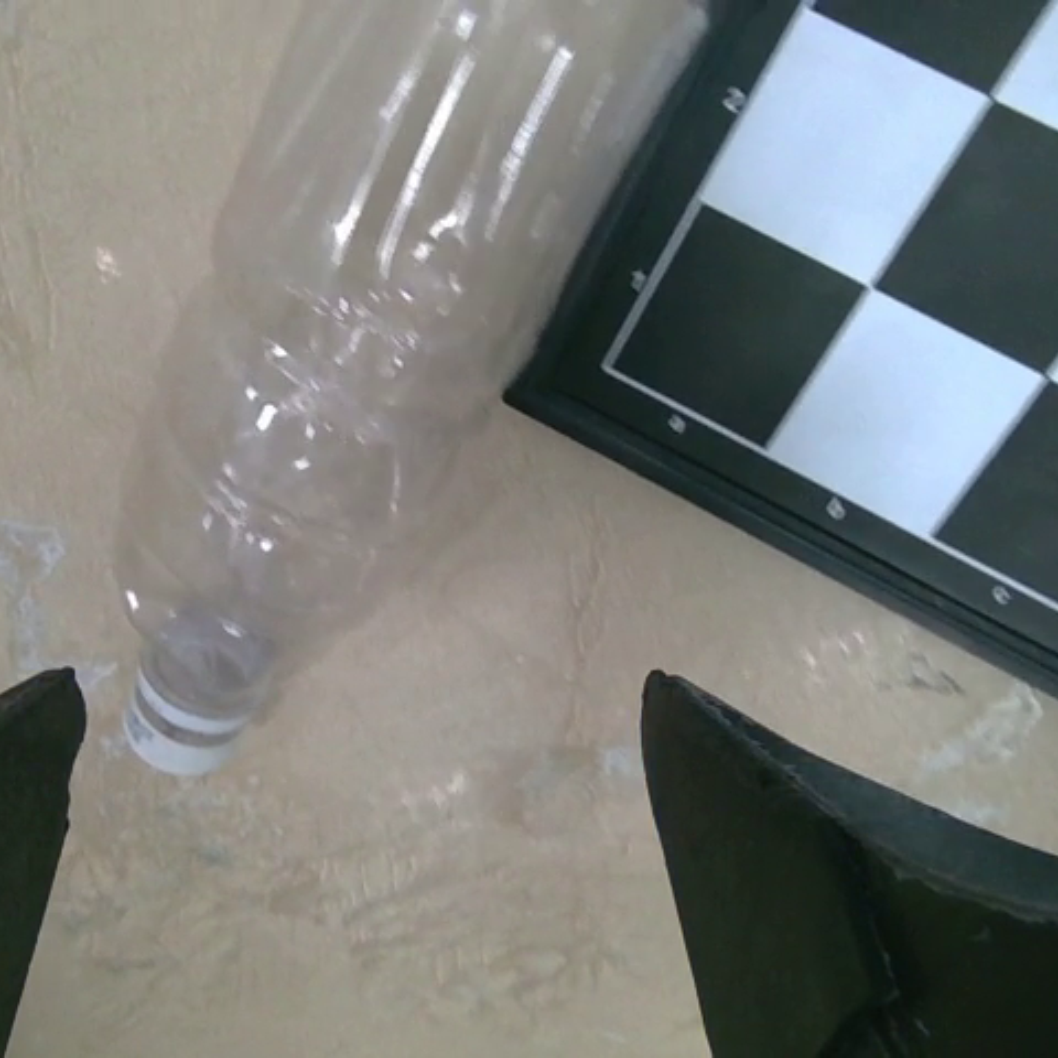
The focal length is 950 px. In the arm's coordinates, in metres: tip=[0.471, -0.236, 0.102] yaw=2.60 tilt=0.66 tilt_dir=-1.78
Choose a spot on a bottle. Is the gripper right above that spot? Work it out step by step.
Bottle: at (263, 523)
Going straight down, the gripper lands at: (457, 564)
Gap right in the image ~ -0.031 m
Gap up in the image ~ 0.018 m
Image right, in the arm's axes = (cos(yaw), sin(yaw)) = (cos(2.60), sin(2.60)) = (-0.857, 0.516)
Image up, in the arm's axes = (-sin(yaw), cos(yaw)) = (-0.516, -0.857)
Move = gap right * image right + gap up * image up = -0.031 * (-0.857, 0.516) + 0.018 * (-0.516, -0.857) = (0.017, -0.031) m
New position = tip + move = (0.471, -0.236) + (0.017, -0.031) = (0.488, -0.267) m
Distance to move = sqrt(0.017**2 + (-0.031)**2) = 0.035 m
Lined up (within 0.02 m)? 0.035 >= 0.02, so no
